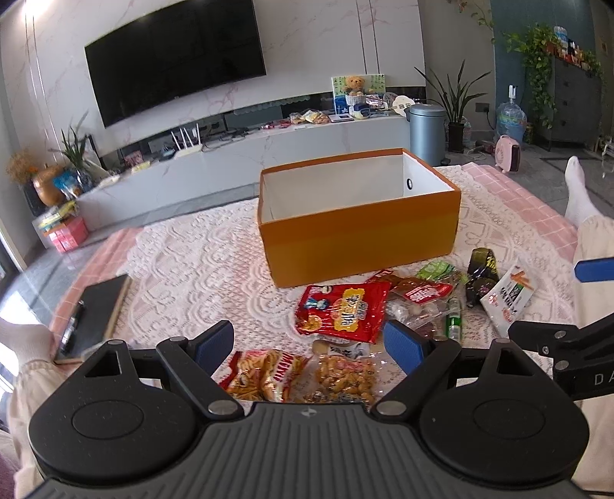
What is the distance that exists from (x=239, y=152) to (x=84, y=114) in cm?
131.7

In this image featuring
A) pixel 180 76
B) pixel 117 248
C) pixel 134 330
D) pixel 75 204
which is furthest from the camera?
pixel 75 204

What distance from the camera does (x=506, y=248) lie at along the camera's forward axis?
0.429 m

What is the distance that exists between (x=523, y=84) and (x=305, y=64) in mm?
2050

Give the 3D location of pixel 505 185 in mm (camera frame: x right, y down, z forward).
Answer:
(513, -187, 606)

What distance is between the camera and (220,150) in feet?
5.433

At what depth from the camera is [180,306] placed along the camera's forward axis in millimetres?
434

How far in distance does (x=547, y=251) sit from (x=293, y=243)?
0.468 metres

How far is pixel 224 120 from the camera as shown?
179.7 cm

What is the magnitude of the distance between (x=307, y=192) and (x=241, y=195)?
1.245 metres

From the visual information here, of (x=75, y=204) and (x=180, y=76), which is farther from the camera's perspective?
(x=75, y=204)

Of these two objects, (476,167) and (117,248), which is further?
(476,167)

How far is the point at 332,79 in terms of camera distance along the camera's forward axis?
1.709 meters

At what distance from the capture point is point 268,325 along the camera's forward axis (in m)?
0.384

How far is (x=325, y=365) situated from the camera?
298 mm

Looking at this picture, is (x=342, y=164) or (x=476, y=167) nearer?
(x=342, y=164)

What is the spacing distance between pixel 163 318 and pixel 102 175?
78.15 inches

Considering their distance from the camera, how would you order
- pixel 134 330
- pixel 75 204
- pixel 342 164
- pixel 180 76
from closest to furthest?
pixel 134 330, pixel 342 164, pixel 180 76, pixel 75 204

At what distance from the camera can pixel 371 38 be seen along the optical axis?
1.547m

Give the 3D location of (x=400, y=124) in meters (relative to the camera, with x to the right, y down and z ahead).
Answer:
(0.608, -0.886, 1.711)

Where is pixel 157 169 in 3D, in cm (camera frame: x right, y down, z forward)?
(-98.9, -57.5, 163.2)

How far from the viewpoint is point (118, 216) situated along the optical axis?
5.733 feet

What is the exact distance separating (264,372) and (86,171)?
2.243m
